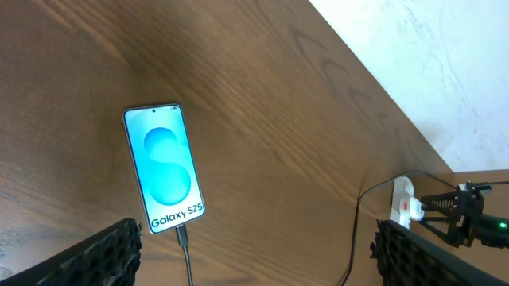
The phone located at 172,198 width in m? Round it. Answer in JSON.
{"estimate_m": 0.07}
